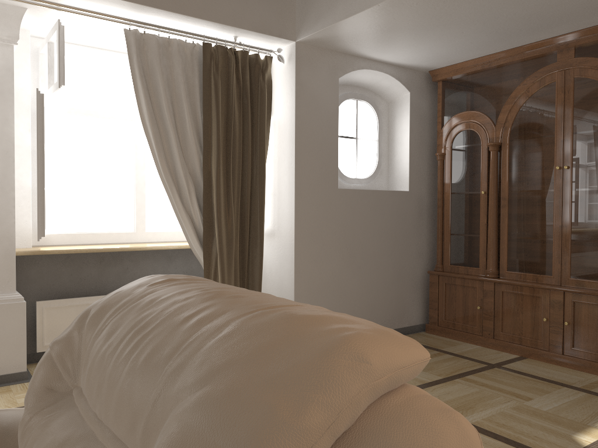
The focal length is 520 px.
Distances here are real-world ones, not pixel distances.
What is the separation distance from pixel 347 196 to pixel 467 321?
1437 mm

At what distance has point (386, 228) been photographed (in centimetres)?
435

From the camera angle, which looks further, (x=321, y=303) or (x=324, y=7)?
(x=321, y=303)

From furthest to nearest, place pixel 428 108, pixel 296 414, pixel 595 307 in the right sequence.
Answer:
pixel 428 108 → pixel 595 307 → pixel 296 414

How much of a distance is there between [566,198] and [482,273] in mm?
891

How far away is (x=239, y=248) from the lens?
372 centimetres

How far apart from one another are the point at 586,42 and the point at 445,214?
1.64 m

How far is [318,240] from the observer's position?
12.9 feet

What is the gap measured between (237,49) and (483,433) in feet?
10.1

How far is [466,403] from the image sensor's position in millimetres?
2891

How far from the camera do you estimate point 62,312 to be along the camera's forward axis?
3622 mm

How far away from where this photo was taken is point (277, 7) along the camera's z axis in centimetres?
366

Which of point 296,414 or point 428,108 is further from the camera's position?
point 428,108

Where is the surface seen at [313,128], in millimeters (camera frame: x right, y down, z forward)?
(107, -715, 3876)

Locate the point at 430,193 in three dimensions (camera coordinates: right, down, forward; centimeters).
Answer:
(119, -27, 466)

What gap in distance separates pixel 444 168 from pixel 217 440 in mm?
4108

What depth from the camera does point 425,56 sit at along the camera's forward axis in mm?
4116

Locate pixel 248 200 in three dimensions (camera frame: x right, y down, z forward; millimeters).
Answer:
(-360, -169, 3692)

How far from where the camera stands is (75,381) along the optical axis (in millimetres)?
1175

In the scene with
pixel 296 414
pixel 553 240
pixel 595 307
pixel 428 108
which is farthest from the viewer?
pixel 428 108

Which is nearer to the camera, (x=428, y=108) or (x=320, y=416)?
(x=320, y=416)

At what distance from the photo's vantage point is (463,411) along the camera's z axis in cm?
277

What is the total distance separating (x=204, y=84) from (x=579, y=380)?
310 centimetres
